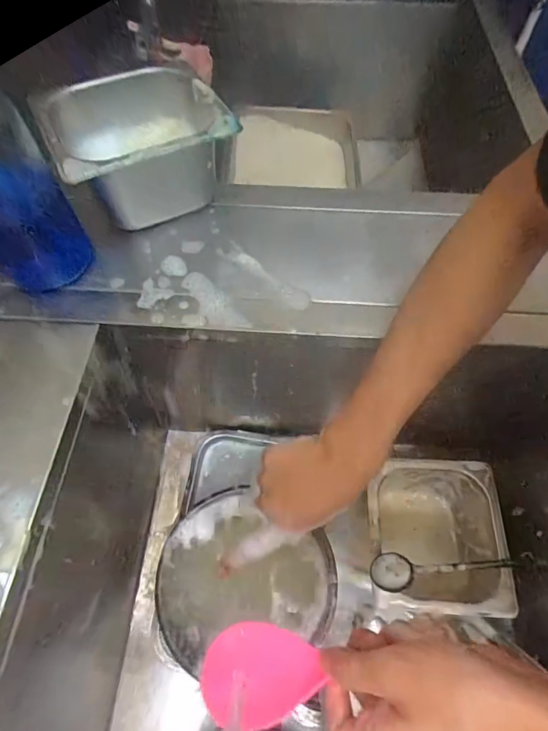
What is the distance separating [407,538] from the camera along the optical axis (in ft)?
1.93

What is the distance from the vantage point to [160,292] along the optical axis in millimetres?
429

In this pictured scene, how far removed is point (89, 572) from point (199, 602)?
6.25 inches

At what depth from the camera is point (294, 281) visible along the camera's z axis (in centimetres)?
44.1

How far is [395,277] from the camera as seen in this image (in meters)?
0.44

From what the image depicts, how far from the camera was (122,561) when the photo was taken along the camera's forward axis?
57.4 cm

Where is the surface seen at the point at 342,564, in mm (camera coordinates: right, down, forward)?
(97, 282, 573)

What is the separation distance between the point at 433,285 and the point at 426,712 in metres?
0.28

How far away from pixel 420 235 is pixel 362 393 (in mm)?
221

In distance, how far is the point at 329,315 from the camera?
1.344 feet

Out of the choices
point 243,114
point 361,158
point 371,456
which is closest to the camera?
point 371,456

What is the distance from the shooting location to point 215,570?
530 millimetres

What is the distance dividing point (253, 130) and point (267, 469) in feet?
2.93

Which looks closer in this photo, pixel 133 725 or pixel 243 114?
pixel 133 725

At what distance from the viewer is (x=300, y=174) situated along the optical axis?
46.28 inches

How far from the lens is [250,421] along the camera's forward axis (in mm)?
627

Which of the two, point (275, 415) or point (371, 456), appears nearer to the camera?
point (371, 456)

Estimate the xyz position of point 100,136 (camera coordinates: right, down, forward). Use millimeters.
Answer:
(-212, -280, 495)

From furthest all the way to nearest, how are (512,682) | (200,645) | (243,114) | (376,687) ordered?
(243,114)
(200,645)
(376,687)
(512,682)

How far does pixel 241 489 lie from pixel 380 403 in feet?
0.94

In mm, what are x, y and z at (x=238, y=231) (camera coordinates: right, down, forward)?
(-42, -159, 479)

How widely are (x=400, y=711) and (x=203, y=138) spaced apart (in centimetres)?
48.5
